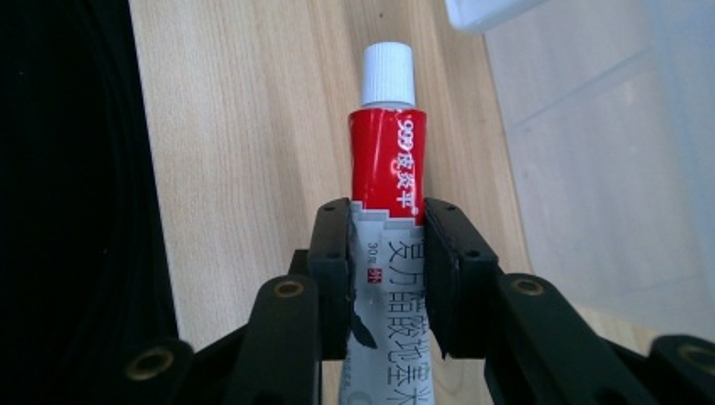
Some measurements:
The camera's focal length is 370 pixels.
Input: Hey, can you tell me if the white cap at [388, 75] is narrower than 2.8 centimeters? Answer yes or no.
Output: Yes
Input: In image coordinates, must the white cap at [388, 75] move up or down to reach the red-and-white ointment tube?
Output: Down
